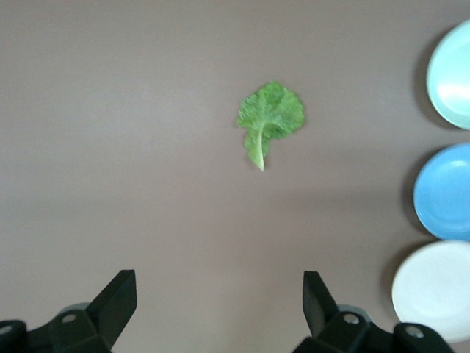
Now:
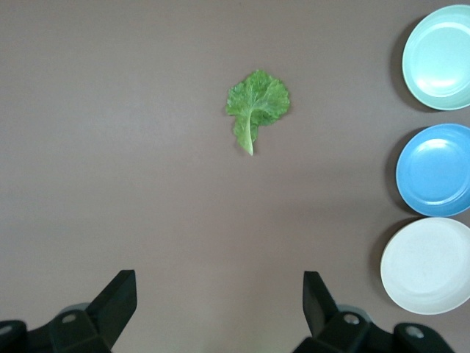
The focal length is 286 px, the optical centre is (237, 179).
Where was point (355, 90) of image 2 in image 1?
[374, 104]
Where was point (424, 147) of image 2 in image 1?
[446, 167]
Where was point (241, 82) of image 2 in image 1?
[254, 94]
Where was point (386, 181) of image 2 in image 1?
[403, 200]
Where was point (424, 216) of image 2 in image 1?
[440, 239]
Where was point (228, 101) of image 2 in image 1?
[240, 112]
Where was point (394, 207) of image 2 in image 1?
[410, 227]
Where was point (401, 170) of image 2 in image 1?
[419, 190]
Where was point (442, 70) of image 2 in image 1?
out of view
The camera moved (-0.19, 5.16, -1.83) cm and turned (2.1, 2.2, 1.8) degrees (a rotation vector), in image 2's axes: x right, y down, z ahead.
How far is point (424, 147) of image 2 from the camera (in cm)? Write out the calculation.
Same point in image 1: (446, 167)
Lens distortion: small
Corrected for the turn = (446, 167) rotated by (-2.1, -2.2, -1.8) degrees = (429, 171)
Shift in y = 171 - 147 = 24 px
Pixels from centre = 171 - 179 = -8 px
Depth = (focal length * move down - pixels from centre * move ahead) / shift = (286 * 5.16 - (-8) * (-1.83)) / 24 = (1475.76 - 14.64) / 24 = 1461.12 / 24 = 60.9 cm
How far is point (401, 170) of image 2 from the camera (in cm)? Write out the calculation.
Same point in image 1: (419, 190)
Lens distortion: small
Corrected for the turn = (419, 190) rotated by (-2.1, -2.2, -1.8) degrees = (405, 195)
Shift in y = 195 - 170 = 25 px
Pixels from centre = 195 - 179 = 16 px
Depth = (focal length * move down - pixels from centre * move ahead) / shift = (286 * 5.16 - 16 * (-1.83)) / 25 = (1475.76 - (-29.28)) / 25 = 1505.04 / 25 = 60.2 cm
